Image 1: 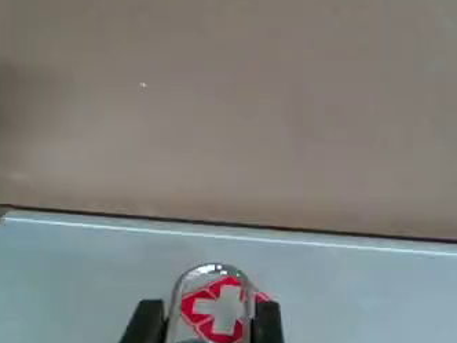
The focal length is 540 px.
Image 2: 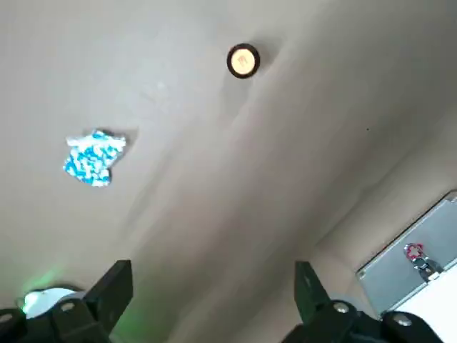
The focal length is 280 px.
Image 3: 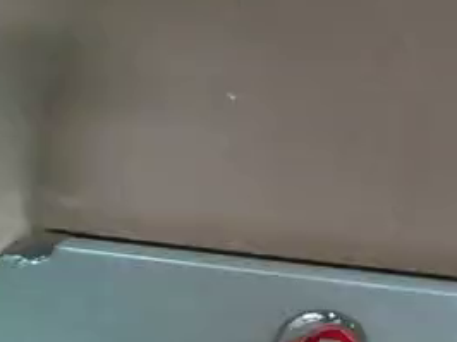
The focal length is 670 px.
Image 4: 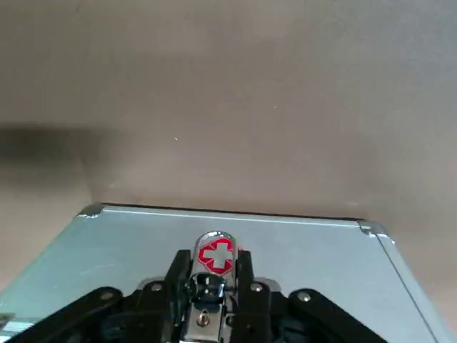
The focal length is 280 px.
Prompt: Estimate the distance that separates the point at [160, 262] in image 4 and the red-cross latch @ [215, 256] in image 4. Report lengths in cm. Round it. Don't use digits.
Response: Five centimetres.

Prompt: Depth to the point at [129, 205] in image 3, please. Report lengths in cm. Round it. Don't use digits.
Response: Twenty-five centimetres.

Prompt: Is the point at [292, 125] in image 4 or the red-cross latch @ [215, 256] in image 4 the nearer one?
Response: The red-cross latch @ [215, 256] in image 4.

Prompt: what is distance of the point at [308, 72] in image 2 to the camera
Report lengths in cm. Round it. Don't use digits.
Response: Forty-three centimetres.

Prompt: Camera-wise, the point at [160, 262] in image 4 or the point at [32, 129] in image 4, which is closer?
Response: The point at [160, 262] in image 4.

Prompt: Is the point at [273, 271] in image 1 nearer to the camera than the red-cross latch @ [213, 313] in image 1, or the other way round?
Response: The red-cross latch @ [213, 313] in image 1.

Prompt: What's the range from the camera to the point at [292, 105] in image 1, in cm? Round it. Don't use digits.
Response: Twenty centimetres.

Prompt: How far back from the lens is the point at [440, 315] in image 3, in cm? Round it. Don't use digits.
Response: Twenty-one centimetres.

